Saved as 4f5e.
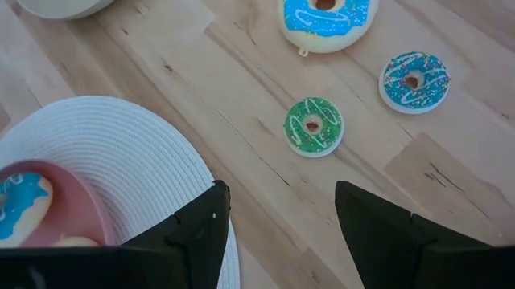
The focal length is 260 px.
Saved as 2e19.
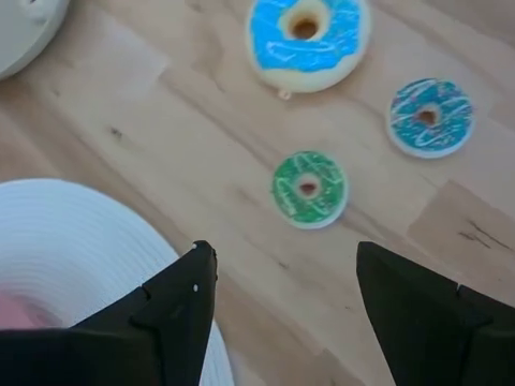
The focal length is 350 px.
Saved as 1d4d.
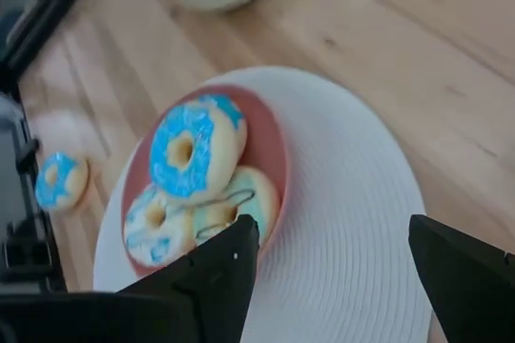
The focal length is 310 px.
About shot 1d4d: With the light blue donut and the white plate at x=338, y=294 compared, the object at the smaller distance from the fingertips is the white plate.
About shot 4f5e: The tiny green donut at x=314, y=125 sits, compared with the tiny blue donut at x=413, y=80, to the left in the photo.
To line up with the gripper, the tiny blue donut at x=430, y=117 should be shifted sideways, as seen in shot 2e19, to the left.
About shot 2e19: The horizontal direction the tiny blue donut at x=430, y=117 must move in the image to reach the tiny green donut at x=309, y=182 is left.
